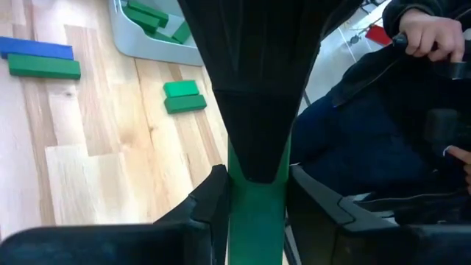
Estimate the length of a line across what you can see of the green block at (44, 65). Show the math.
Real span ~ 2.6 cm
Opposite edges: (43, 76), (45, 57)
Apparent span = sqrt((45 - 43)**2 + (76 - 57)**2) = 19 px
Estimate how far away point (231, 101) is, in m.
0.076
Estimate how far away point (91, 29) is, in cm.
38.5
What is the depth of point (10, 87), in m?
0.293
